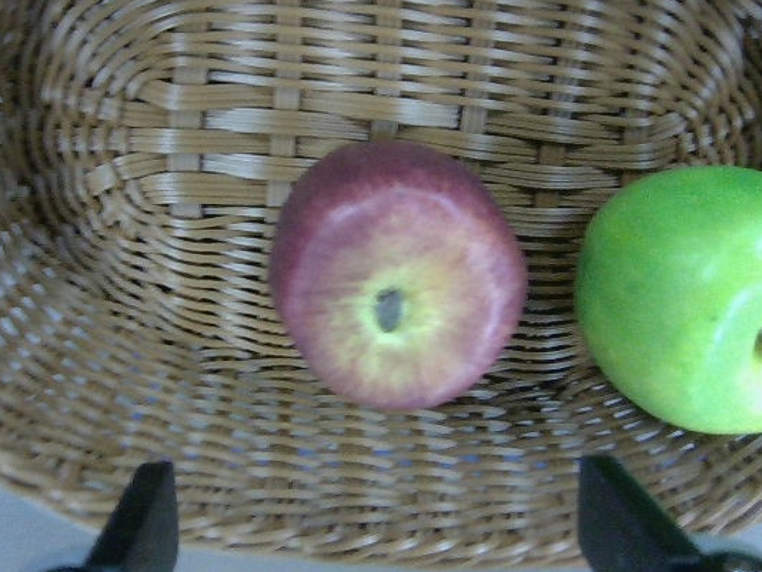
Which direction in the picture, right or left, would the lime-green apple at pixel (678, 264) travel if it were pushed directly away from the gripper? right
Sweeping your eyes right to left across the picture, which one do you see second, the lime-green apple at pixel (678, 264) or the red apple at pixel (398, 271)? the red apple
